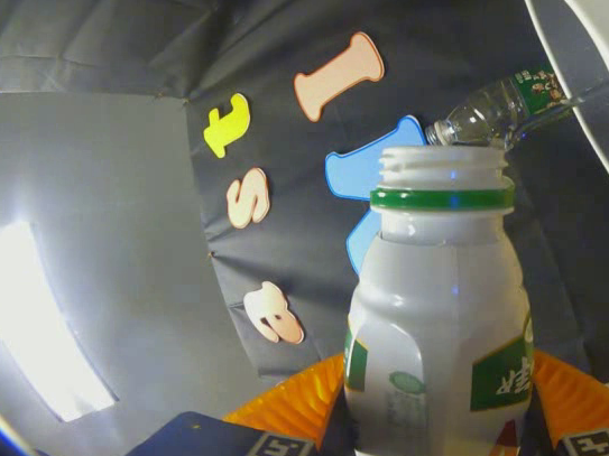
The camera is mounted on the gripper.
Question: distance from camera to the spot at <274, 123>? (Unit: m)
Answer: 1.099 m

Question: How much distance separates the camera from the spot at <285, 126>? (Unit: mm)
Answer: 1068 mm

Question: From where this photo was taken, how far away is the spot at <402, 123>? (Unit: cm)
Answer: 81.0 cm

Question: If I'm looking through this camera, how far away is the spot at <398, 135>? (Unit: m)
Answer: 0.819 m

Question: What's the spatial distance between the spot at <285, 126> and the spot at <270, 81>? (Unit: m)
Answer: 0.194 m

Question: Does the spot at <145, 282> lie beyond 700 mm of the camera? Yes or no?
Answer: Yes

